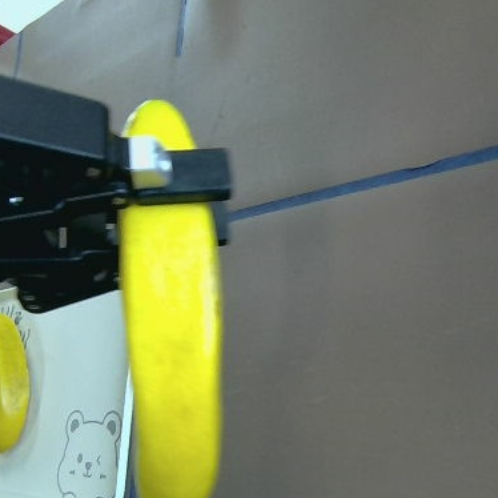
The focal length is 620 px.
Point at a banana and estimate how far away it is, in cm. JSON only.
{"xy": [4, 346], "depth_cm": 75.7}
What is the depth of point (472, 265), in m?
0.416
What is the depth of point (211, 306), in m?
0.223
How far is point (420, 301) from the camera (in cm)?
43.6
